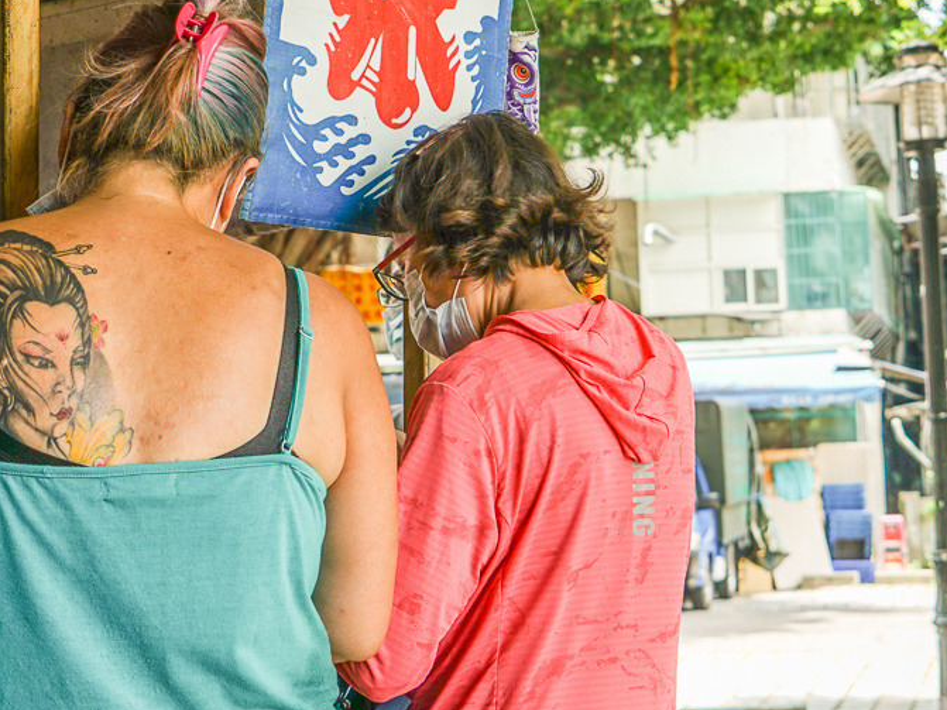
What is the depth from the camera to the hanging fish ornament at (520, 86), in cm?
314.8
